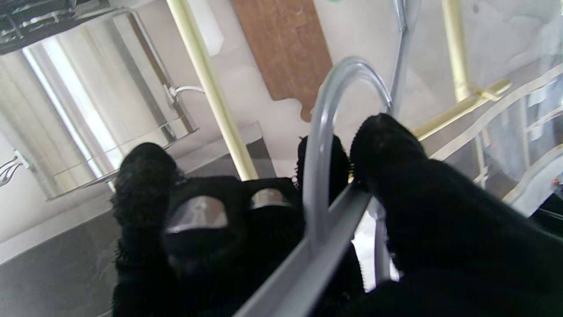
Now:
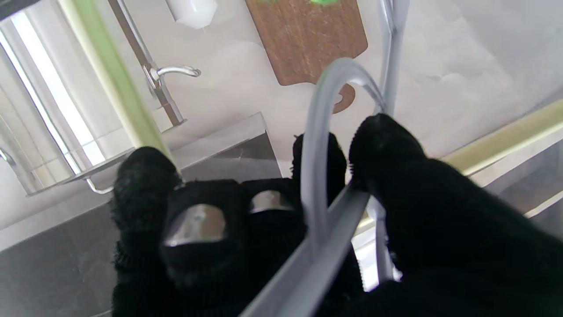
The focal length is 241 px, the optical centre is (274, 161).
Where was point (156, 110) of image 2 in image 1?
[174, 121]
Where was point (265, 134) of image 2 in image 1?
[261, 139]
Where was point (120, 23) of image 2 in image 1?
[144, 50]
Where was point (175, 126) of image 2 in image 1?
[190, 133]
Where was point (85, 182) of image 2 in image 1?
[106, 184]
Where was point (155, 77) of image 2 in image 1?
[174, 94]
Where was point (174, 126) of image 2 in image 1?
[189, 133]
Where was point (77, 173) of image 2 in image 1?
[99, 177]
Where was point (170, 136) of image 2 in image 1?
[185, 142]
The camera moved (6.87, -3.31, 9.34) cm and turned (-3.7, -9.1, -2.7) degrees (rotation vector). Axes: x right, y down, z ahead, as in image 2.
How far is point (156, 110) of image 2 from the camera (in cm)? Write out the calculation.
Match in image 1: (174, 121)
Lens distortion: small
With the camera's turn undone = (174, 121) rotated by (3.7, 9.1, 2.7) degrees = (218, 104)
Disparity in x = 218 - 156 = 62 px
Pixels from centre = 218 - 274 = -56 px
Depth = (focal length · move right - pixels from centre · move ahead) / disparity = (241 · 6.87 - (-56) · 9.34) / 62 = (1655.67 - (-523.04)) / 62 = 2178.71 / 62 = 35.1 cm
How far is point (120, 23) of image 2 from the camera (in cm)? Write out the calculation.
Match in image 1: (144, 50)
Lens distortion: small
With the camera's turn undone = (144, 50) rotated by (3.7, 9.1, 2.7) degrees = (192, 34)
Disparity in x = 192 - 120 = 72 px
Pixels from centre = 192 - 274 = -82 px
Depth = (focal length · move right - pixels from centre · move ahead) / disparity = (241 · 6.87 - (-82) · 9.34) / 72 = (1655.67 - (-765.88)) / 72 = 2421.55 / 72 = 33.6 cm
